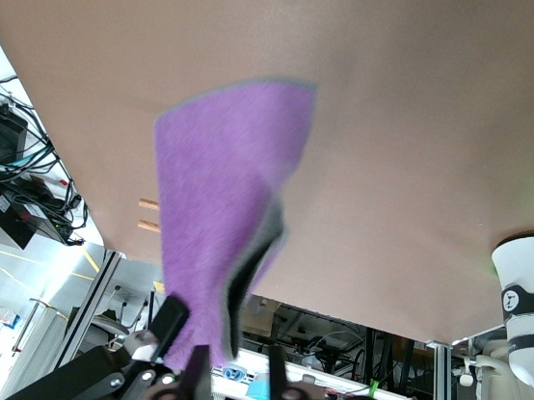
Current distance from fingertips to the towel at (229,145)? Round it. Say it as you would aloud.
Fifteen centimetres
